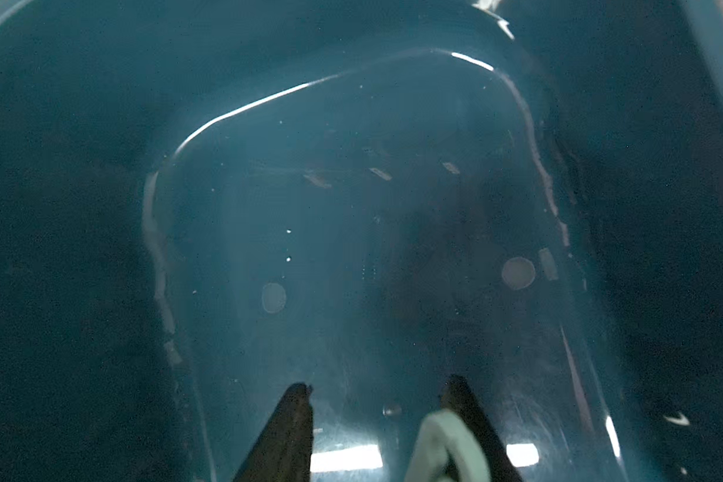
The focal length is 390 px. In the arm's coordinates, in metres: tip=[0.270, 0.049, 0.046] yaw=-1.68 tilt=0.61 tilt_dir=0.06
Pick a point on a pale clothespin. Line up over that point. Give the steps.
Pale clothespin: pixel (444, 465)
Spot straight below the gripper: (400, 373)
Gap right in the image ~ 0.011 m
Gap up in the image ~ -0.001 m
Image right, in the arm's axes = (cos(yaw), sin(yaw)) = (cos(-1.68), sin(-1.68)) = (-0.109, -0.994)
Image up, in the arm's axes = (-sin(yaw), cos(yaw)) = (0.994, -0.109)
Move = gap right * image right + gap up * image up = 0.011 * (-0.109, -0.994) + (-0.001) * (0.994, -0.109) = (-0.002, -0.011) m
New position = tip + move = (0.270, 0.049) + (-0.002, -0.011) = (0.268, 0.038) m
Distance to move = sqrt((-0.002)**2 + (-0.011)**2) = 0.011 m
Already lined up (within 0.02 m)? 0.011 < 0.02, so yes
